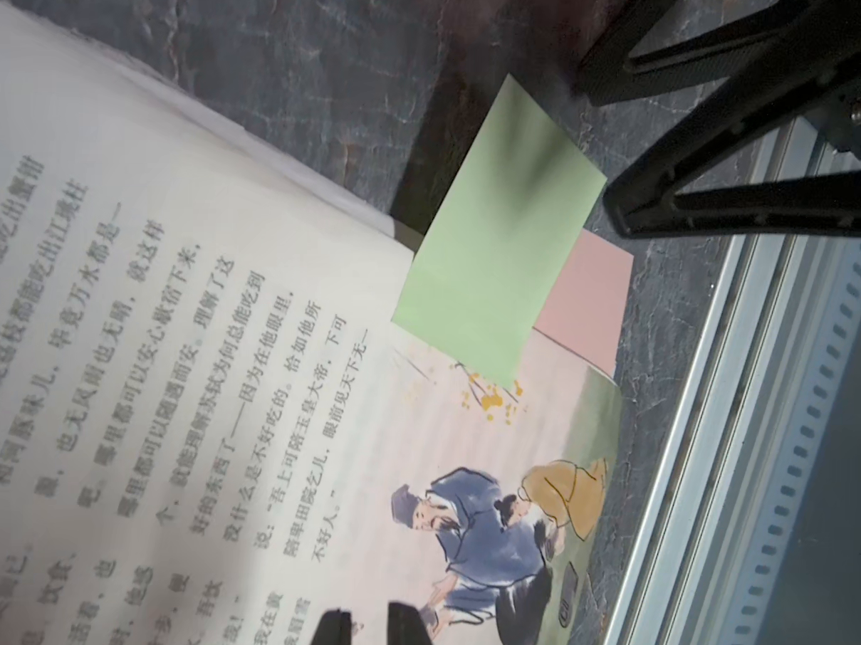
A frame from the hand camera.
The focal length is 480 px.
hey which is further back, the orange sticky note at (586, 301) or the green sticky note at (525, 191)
I'd go with the orange sticky note.
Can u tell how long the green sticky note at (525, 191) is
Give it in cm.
Roughly 8.3 centimetres.
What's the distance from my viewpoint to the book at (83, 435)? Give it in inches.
4.3 inches from the camera.
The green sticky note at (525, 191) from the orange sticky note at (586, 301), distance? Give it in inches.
Roughly 2.1 inches in a straight line.
